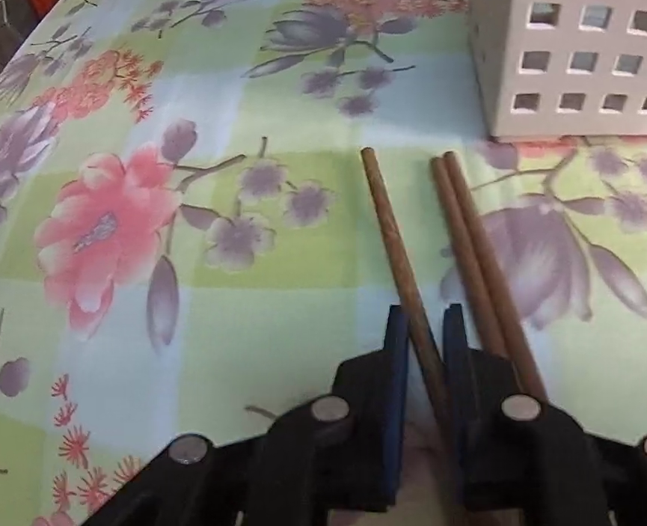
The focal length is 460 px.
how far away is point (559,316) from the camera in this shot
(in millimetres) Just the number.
126
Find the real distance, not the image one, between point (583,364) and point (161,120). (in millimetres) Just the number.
199
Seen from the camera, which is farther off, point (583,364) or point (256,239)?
point (256,239)
